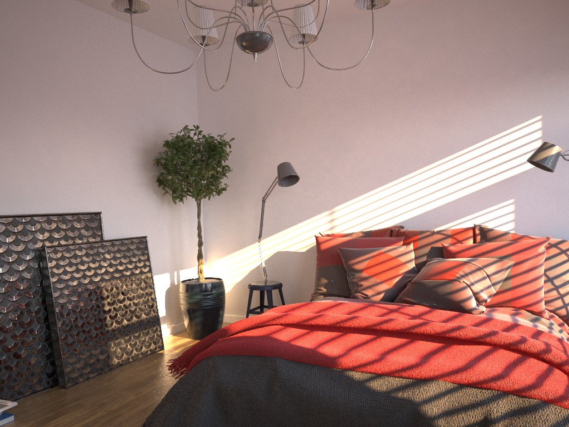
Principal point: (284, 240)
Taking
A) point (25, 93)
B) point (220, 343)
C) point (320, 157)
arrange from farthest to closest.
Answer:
point (320, 157) → point (25, 93) → point (220, 343)

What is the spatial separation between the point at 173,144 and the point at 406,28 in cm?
225

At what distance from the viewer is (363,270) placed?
371 centimetres

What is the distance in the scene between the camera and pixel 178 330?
196 inches

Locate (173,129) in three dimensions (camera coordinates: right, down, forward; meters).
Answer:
(-1.12, -1.11, 4.93)

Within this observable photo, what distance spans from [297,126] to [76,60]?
2010mm

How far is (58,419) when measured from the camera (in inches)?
117

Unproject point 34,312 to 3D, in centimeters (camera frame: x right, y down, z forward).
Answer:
(-175, 50, 344)

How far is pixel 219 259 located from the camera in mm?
5328

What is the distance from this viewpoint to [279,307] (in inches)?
125

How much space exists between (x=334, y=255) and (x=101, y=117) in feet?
7.42

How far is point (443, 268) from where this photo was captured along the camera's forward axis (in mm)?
3368

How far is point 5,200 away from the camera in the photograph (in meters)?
3.38

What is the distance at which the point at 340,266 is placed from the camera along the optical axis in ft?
13.0

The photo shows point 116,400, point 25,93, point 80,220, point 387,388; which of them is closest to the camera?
point 387,388

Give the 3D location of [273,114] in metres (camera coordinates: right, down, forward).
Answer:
(-0.11, -1.25, 4.90)

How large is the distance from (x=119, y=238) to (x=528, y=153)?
3.37 meters

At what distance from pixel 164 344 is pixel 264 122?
7.78 ft

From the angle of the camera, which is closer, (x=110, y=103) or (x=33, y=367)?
(x=33, y=367)

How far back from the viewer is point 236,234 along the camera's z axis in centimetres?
520

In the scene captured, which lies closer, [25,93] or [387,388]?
[387,388]

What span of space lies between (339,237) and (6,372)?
263cm

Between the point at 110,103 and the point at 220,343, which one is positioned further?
the point at 110,103
